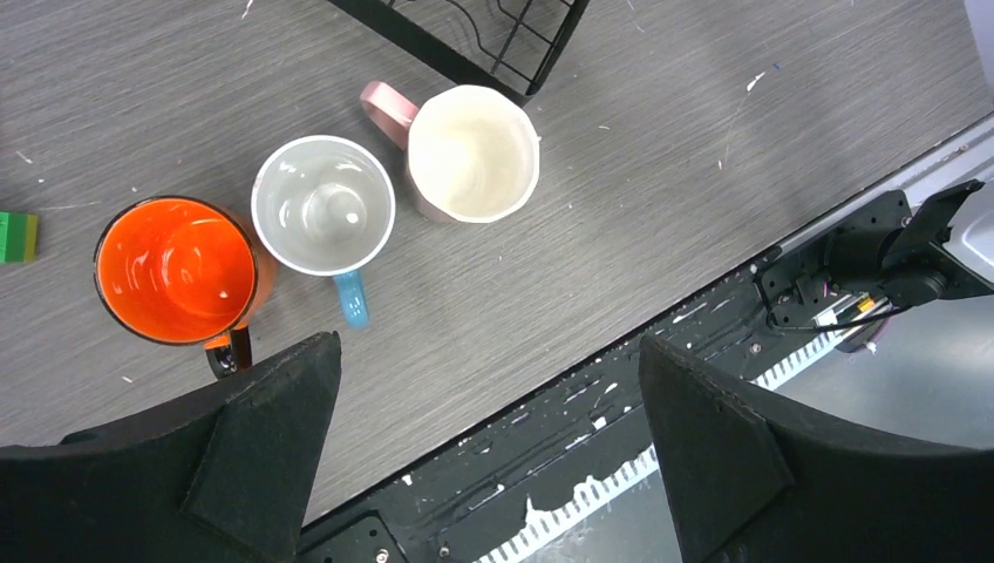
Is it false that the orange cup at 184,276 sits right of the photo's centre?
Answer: yes
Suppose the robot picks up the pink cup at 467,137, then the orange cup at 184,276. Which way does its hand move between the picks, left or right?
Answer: left
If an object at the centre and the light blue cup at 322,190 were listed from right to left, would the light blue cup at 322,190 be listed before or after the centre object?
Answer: after
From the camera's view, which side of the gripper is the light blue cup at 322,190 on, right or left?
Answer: left
